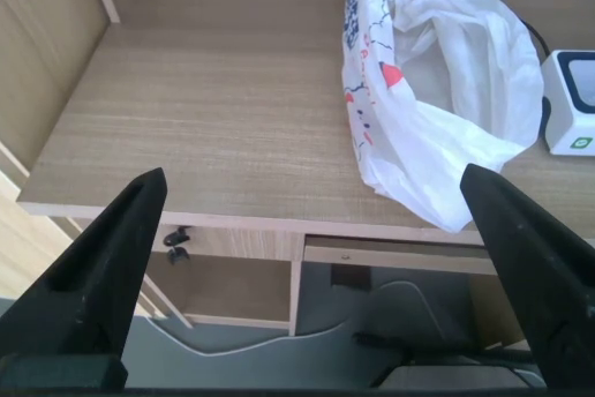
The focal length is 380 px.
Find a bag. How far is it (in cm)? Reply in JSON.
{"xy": [444, 79], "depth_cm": 48.8}
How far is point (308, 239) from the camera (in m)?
0.481
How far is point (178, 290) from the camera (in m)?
0.852
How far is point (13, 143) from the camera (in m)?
0.435
